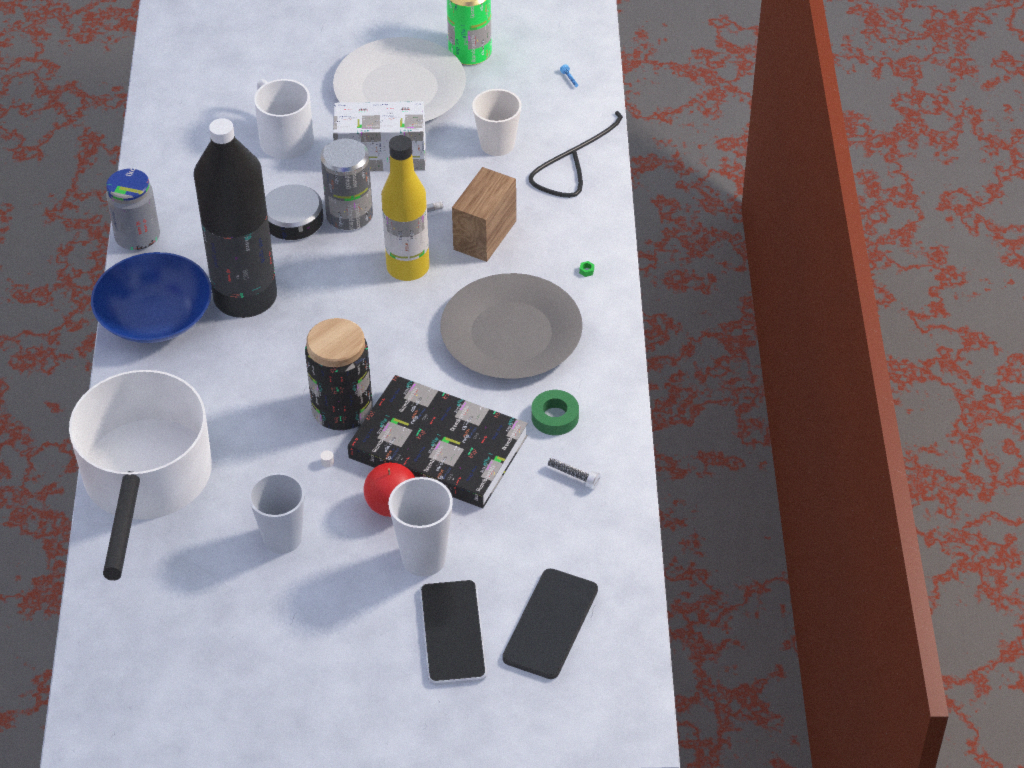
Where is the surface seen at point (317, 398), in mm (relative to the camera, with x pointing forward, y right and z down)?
(2888, -249, 19)

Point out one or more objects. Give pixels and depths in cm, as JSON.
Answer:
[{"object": "cup", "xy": [421, 523], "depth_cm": 278.2}]

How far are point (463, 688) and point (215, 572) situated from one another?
353mm

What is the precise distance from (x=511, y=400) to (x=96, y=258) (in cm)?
147.1

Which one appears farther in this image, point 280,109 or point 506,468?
point 280,109

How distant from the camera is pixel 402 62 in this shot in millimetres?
3391

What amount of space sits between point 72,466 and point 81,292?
1.345 ft

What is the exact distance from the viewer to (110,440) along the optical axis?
2.915 meters

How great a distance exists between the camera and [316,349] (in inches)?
111.55

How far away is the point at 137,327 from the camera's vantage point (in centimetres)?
304.4

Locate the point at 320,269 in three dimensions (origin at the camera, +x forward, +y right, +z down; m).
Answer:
(3.117, -0.265, -0.159)

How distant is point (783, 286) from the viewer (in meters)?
3.673

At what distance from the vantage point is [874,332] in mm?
2880

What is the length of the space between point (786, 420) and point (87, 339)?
1.278 meters

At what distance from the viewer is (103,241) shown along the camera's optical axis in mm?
4214

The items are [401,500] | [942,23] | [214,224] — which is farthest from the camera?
[942,23]

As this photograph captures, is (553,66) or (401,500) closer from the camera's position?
(401,500)

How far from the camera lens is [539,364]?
2983 mm
